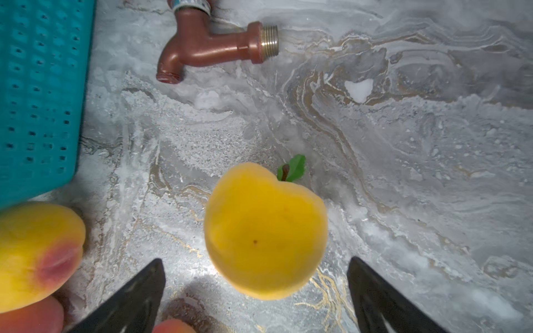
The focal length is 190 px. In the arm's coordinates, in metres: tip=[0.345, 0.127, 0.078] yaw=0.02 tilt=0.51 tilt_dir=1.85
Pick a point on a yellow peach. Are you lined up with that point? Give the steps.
Yellow peach: pixel (265, 230)
Going straight down, the gripper lands at: (259, 269)
Gap right in the image ~ 0.003 m
Gap up in the image ~ 0.019 m
Image right, in the arm's axes = (cos(yaw), sin(yaw)) = (cos(0.02), sin(0.02)) = (1.000, 0.020)
Image up, in the arm's axes = (-sin(yaw), cos(yaw)) = (-0.020, 1.000)
Move = gap right * image right + gap up * image up = 0.003 * (1.000, 0.020) + 0.019 * (-0.020, 1.000) = (0.003, 0.019) m
Goal = tip + move = (0.345, 0.127) + (0.003, 0.019) = (0.348, 0.146) m
Length of the move = sqrt(0.003**2 + 0.019**2) = 0.019 m
Lined up (within 0.02 m)? 0.019 < 0.02, so yes
